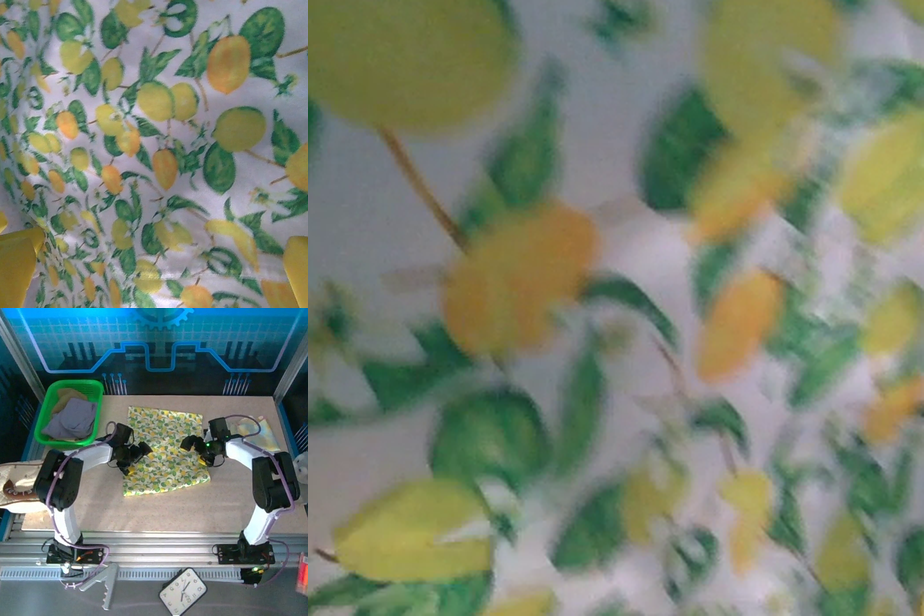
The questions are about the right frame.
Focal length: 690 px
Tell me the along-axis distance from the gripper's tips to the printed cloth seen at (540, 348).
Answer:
2.8 centimetres
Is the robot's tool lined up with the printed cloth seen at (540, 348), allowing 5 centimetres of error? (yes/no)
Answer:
yes
